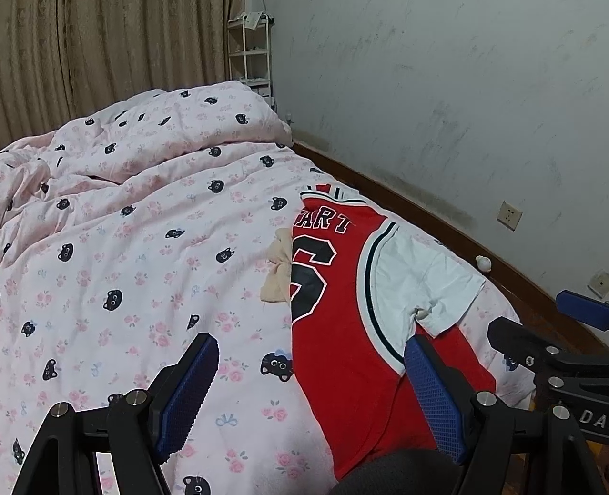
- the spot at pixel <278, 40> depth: 160.6 centimetres
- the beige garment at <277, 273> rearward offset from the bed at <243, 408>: 12.3 centimetres
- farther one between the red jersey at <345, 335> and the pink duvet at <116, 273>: the pink duvet
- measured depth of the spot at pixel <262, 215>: 47.3 centimetres
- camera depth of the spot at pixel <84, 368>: 24.8 centimetres
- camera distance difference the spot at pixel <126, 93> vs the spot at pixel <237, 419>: 129.8 centimetres
